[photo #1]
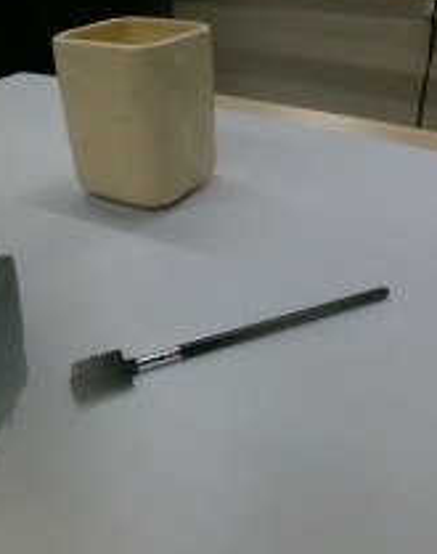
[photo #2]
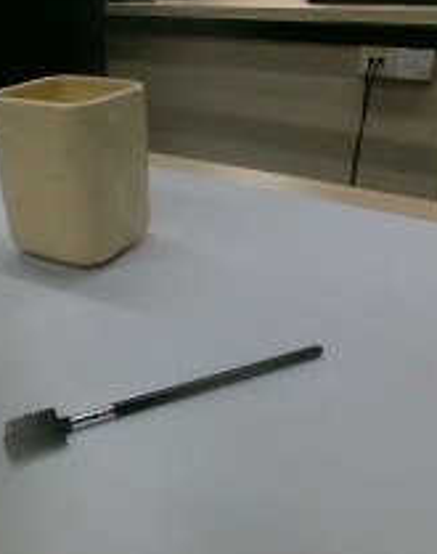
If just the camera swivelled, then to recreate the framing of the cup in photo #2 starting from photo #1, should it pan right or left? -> right
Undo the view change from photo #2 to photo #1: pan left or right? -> right
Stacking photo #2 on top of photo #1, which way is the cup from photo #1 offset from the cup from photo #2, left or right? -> right
